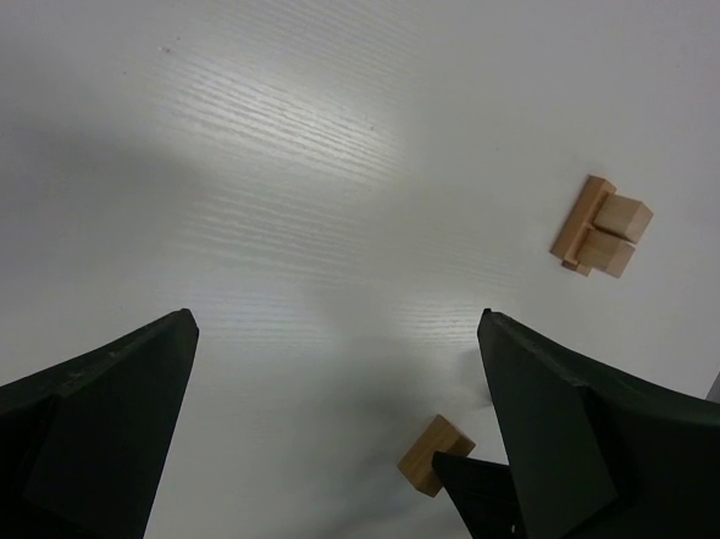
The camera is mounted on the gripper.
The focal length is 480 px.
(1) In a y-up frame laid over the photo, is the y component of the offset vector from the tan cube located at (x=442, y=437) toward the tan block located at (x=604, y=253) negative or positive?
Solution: positive
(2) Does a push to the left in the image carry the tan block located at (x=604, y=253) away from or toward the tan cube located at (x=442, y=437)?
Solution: toward
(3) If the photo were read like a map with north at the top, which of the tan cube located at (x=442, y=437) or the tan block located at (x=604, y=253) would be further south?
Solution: the tan cube
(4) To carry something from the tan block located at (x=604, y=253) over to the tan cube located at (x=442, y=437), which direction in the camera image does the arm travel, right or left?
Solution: left
